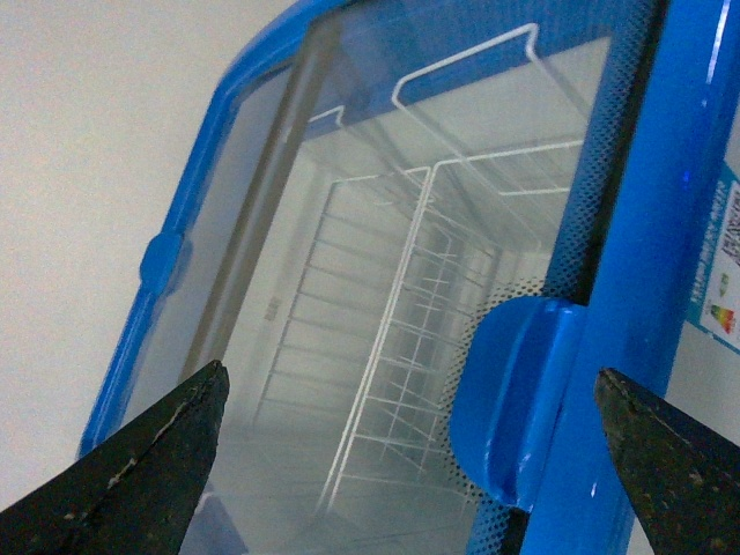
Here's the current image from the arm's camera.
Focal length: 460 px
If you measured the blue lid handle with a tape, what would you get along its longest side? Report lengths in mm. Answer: 73 mm
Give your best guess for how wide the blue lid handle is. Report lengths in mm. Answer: 36 mm
